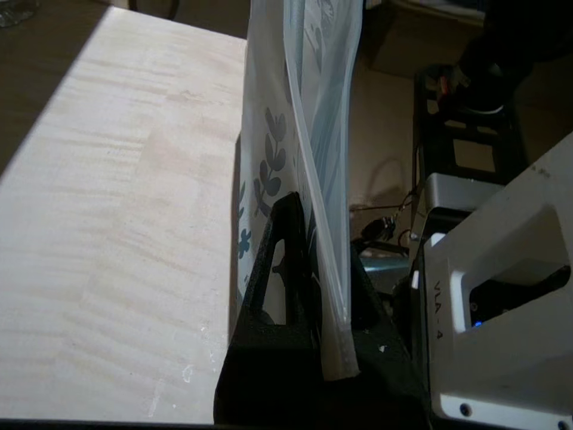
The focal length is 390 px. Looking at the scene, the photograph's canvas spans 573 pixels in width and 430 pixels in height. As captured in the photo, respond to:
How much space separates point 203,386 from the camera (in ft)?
0.685

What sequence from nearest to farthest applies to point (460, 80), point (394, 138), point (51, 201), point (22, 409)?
point (22, 409)
point (51, 201)
point (460, 80)
point (394, 138)

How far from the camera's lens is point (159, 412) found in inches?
7.80

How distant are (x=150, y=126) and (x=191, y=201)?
0.071 metres

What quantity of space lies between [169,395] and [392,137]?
134.4cm

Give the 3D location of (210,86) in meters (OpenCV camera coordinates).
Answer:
(-0.063, -0.106, 0.317)

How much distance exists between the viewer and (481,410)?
0.372 m

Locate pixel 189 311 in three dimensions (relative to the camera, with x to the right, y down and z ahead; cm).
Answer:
(-5.8, 5.7, 22.7)

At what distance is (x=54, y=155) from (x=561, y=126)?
1900 mm

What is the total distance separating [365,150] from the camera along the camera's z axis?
53.39 inches

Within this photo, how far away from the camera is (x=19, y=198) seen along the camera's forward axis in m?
0.237

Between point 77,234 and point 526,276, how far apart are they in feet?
1.433

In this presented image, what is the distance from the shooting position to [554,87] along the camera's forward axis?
170.0 cm

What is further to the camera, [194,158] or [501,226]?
[501,226]

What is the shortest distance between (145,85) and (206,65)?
0.056 m

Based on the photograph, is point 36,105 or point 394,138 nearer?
point 36,105

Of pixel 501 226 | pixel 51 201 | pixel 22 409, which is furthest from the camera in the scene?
pixel 501 226

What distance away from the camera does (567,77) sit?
1.717 meters

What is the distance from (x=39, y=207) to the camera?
9.34 inches

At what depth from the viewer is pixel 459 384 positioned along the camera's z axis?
13.75 inches

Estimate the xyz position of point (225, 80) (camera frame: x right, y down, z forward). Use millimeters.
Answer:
(-51, -113, 323)

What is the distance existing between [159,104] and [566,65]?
79.57 inches
